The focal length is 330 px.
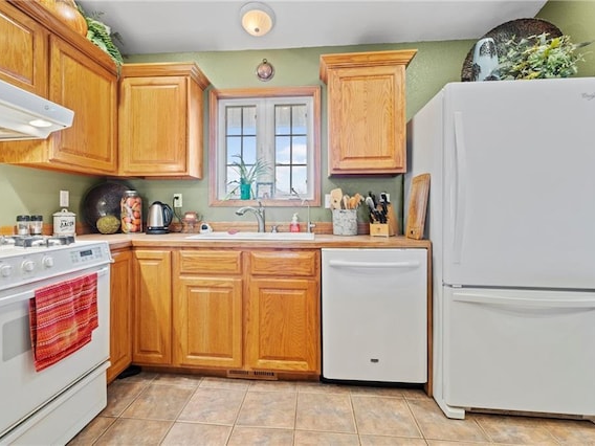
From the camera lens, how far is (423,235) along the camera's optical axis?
2034 millimetres

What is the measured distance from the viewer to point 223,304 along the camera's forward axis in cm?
201

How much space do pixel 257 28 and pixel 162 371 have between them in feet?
8.04

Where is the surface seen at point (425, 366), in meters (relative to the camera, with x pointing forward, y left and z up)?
(1.92, -0.74, -0.83)

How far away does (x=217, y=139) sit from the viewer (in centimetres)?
272

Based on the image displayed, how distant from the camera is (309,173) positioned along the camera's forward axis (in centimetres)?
270

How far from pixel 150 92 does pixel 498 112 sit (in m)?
2.23

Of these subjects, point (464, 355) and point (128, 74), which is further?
point (128, 74)

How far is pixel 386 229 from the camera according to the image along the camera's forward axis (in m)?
2.23

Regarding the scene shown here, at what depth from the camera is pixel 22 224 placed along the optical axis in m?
1.78

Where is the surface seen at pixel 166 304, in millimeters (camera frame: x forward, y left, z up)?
(2016, 831, -512)

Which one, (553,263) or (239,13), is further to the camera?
(239,13)

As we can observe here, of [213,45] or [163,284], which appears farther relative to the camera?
[213,45]

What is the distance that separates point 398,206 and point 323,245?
92cm

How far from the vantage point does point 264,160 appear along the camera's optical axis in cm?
273

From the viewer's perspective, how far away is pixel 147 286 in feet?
6.63

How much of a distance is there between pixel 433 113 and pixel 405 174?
2.07ft

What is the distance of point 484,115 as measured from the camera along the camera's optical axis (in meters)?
1.69

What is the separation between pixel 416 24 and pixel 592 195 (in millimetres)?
1662

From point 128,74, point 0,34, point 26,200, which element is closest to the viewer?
point 0,34

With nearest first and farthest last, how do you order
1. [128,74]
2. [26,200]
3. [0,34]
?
[0,34]
[26,200]
[128,74]

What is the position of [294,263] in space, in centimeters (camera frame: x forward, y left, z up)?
(198, 2, -25)

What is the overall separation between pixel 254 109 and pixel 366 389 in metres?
2.25
